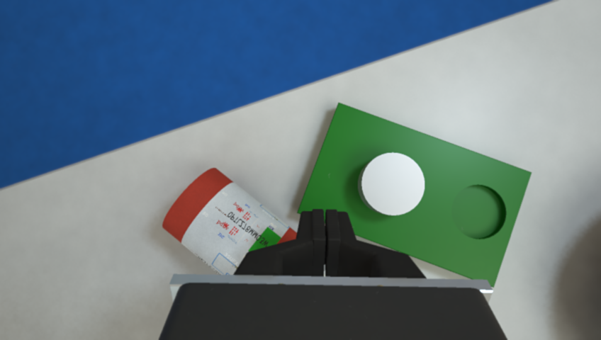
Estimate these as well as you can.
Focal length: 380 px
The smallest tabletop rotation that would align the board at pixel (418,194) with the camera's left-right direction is 21 deg.
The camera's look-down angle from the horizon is 85 deg.
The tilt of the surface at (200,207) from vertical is 81 deg.
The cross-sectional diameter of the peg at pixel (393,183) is 3.8 cm.
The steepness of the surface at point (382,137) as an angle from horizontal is 0 deg.
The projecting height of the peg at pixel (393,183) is 1.8 cm.
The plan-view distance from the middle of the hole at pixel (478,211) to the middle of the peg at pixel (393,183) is 6.1 cm.
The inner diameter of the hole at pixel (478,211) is 3.5 cm.
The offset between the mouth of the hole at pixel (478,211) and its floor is 0.6 cm.
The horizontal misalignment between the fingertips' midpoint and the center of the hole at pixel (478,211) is 10.3 cm.
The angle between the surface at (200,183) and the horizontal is 34 deg.
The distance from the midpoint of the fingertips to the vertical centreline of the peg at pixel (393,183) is 5.0 cm.
